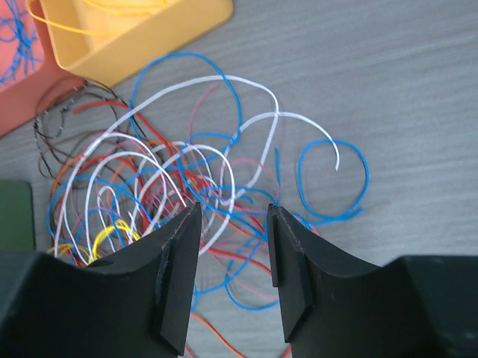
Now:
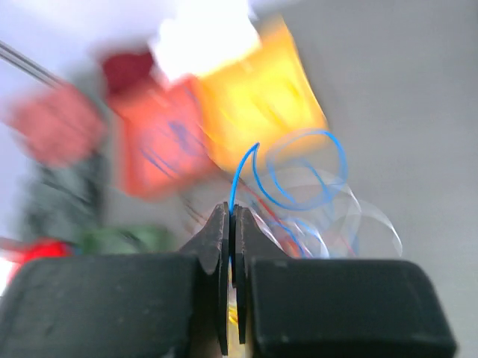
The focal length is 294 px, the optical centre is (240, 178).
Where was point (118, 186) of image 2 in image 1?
out of view
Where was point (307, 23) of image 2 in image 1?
out of view
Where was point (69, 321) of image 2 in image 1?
on the gripper
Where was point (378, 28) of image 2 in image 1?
out of view
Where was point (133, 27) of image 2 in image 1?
out of view
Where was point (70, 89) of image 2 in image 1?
out of view
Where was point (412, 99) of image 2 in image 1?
out of view
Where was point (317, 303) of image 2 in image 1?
on the gripper
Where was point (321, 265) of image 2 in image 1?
on the gripper
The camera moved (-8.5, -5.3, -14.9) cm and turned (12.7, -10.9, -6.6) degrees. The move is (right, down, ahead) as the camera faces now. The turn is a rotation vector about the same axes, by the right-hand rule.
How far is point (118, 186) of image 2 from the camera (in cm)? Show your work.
In image 1: out of view, so can't triangulate
Depth ≈ 66.4 cm
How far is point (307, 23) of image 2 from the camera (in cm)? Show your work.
In image 1: out of view, so can't triangulate
Depth ≈ 59.2 cm
